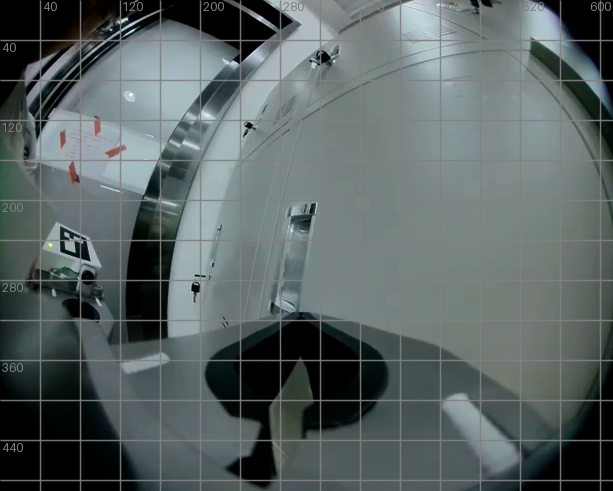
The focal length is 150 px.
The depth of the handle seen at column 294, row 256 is 13 cm.
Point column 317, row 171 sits 13 cm from the camera.
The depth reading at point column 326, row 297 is 10 cm.
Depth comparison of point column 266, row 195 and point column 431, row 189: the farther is point column 266, row 195.
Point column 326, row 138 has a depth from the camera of 13 cm.
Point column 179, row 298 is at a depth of 35 cm.
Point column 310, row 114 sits 17 cm from the camera.
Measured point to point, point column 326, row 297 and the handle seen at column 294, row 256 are 5 cm apart.
